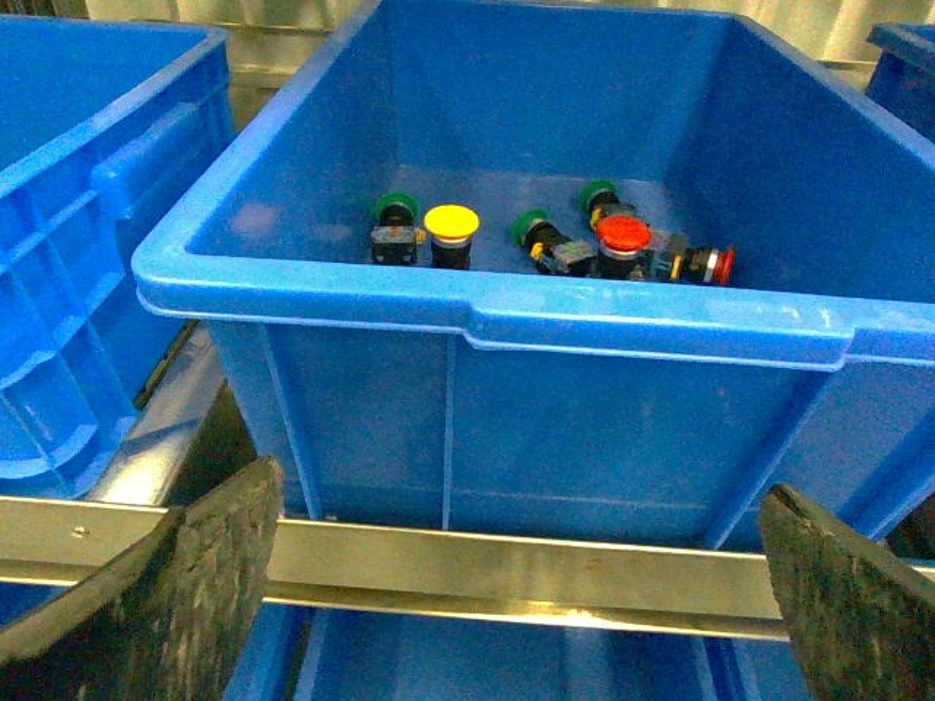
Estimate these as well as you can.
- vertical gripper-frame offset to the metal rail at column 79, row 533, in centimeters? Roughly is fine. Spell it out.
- Down by fifteen centimetres
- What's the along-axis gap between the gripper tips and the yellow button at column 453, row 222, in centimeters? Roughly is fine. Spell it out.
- Thirty-five centimetres
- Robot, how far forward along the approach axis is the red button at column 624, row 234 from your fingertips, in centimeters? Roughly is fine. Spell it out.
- Thirty-five centimetres
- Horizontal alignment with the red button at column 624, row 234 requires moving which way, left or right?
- Right
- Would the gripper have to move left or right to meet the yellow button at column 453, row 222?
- Left
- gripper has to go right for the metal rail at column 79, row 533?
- No
